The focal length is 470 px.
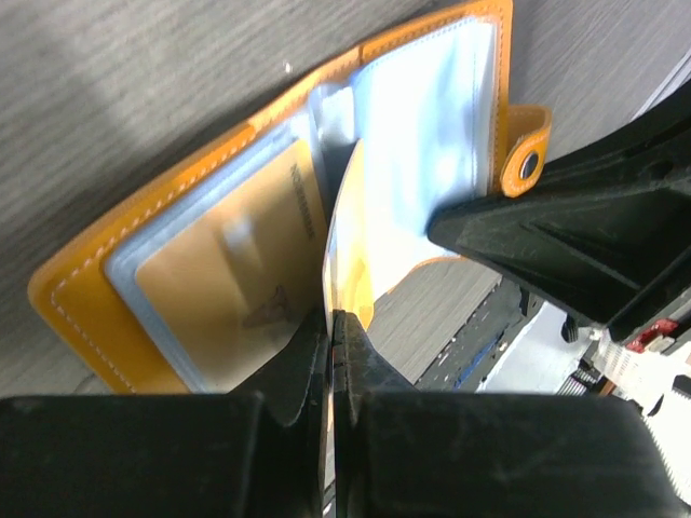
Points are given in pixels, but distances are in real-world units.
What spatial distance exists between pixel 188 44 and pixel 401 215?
9.5cm

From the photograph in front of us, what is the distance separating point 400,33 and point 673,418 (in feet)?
13.410

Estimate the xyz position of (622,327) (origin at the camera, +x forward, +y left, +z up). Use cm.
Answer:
(18.1, -10.7, -2.6)

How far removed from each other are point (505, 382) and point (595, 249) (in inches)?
12.39

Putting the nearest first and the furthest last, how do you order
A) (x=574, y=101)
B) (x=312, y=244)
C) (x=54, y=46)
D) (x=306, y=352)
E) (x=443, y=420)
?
(x=443, y=420), (x=54, y=46), (x=306, y=352), (x=312, y=244), (x=574, y=101)

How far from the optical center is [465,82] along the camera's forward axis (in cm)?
15.3

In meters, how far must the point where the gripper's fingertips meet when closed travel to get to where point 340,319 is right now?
0.021

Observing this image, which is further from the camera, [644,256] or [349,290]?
[644,256]

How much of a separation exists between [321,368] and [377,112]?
7.8 cm

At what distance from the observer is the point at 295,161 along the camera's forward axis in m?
0.120

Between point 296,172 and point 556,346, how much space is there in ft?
1.806

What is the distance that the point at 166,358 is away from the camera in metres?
0.112

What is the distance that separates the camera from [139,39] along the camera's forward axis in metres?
0.088

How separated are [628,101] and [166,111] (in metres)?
0.369

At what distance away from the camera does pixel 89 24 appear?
3.19 inches

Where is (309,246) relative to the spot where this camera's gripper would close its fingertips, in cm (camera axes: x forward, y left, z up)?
(-1.2, 0.4, 2.2)

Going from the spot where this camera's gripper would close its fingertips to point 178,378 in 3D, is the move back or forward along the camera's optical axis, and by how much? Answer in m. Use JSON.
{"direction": "back", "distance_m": 0.031}

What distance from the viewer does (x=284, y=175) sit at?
0.390 ft

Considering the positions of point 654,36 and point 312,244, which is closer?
point 312,244

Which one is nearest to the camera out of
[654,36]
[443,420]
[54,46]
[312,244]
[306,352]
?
[443,420]

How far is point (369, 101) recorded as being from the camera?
13.3 centimetres

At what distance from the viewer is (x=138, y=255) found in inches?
3.80

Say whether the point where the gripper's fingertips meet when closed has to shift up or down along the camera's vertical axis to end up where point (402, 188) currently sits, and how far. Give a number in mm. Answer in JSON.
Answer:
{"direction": "up", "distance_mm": 43}

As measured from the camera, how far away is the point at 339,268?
0.141 metres

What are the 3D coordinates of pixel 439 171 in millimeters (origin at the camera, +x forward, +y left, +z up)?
(169, -34, 32)

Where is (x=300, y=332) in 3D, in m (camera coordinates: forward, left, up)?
(0.118, 0.011, -0.019)

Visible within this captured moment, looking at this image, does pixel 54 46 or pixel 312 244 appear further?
pixel 312 244
